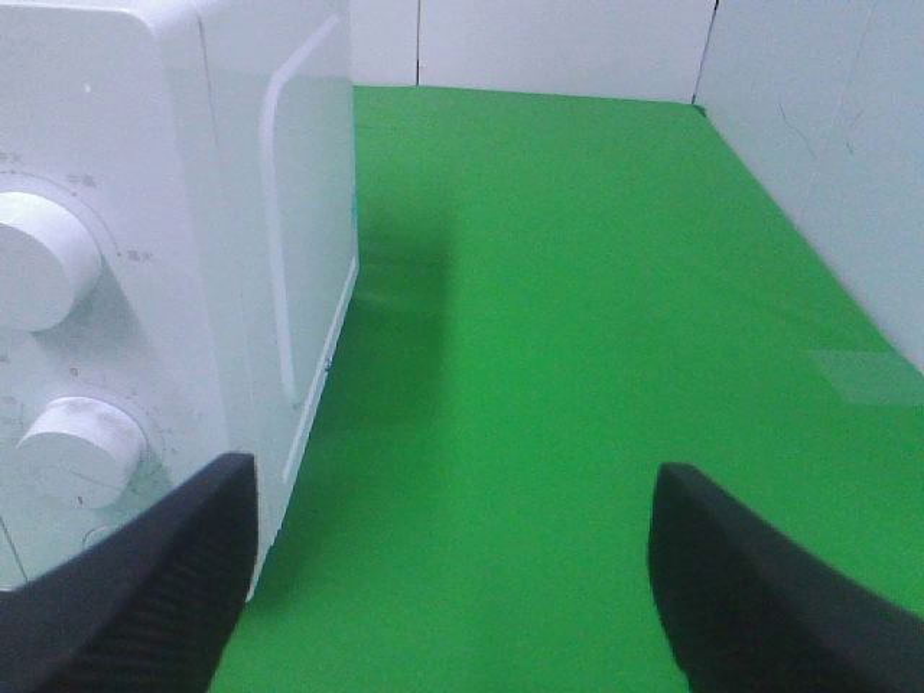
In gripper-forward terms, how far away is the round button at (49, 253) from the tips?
9.5 centimetres
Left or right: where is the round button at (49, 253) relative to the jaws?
left
